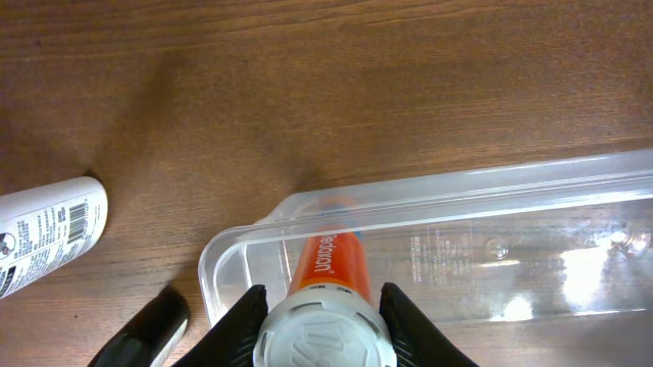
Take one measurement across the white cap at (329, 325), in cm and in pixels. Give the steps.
Actual size ≈ 3.0 cm
Endpoints: (262, 325), (385, 325)
Apparent size = 385 - 262 = 123 px
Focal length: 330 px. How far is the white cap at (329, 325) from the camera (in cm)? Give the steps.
Distance from the camera = focal length × actual size / apparent size = 330 × 3.0 / 123 = 8.0 cm
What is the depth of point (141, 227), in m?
0.245
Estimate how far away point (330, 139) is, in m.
0.222
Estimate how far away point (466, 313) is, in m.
0.240
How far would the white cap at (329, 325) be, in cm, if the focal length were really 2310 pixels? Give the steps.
Distance from the camera = focal length × actual size / apparent size = 2310 × 3.0 / 123 = 56.3 cm
